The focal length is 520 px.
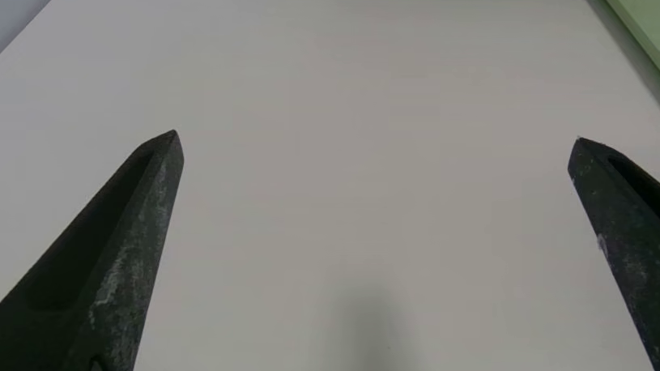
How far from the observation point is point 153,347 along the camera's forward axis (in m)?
0.196

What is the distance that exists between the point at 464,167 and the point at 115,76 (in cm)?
22.3

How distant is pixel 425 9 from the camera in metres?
0.383

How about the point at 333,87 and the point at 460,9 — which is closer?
the point at 333,87

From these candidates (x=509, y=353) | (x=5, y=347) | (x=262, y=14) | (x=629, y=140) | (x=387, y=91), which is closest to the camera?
(x=5, y=347)

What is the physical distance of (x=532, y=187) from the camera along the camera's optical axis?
249 millimetres

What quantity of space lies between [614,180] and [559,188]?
0.158 metres

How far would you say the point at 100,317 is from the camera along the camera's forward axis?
7.8 cm

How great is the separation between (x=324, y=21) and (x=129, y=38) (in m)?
0.137

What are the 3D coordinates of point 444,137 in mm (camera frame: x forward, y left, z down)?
(278, -61, -26)

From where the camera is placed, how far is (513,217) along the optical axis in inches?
9.31

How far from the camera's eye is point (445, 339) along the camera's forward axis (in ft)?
0.641

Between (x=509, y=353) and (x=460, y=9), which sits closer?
(x=509, y=353)

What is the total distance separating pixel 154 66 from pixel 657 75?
316 mm

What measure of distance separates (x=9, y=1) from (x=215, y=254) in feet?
0.914

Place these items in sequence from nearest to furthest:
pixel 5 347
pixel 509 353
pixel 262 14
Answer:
pixel 5 347
pixel 509 353
pixel 262 14

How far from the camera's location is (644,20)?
14.07 inches

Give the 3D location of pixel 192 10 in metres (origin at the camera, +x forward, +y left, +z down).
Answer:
(0.391, 0.104, -0.132)

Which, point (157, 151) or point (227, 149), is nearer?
point (157, 151)

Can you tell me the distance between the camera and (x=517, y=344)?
0.193 metres

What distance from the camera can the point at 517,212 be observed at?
0.783 ft

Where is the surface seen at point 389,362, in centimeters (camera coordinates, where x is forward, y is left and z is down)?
(19.0, -2.2, 6.3)

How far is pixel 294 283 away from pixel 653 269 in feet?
0.481
